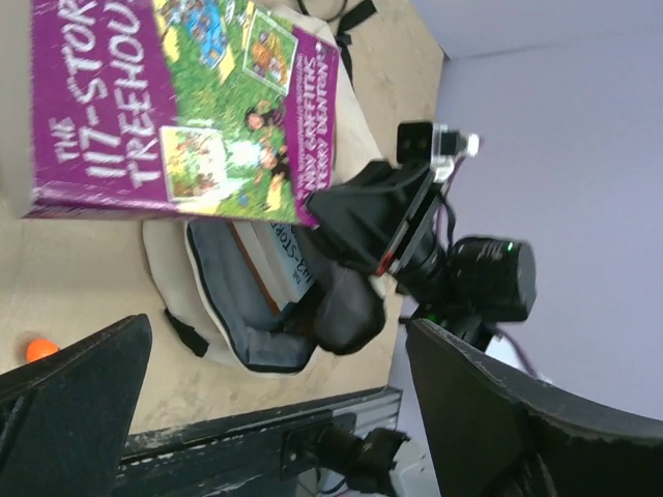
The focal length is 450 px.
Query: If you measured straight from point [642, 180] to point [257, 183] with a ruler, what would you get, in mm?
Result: About 771 millimeters apart.
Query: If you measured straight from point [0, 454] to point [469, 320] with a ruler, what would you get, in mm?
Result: About 388 millimeters apart.
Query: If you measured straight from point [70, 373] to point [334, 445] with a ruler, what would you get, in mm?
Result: About 647 millimeters apart.
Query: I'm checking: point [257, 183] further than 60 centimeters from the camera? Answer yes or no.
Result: No
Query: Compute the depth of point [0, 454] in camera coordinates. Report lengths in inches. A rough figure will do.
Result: About 3 inches from the camera.
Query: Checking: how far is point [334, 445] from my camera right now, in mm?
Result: It's about 676 millimeters away.
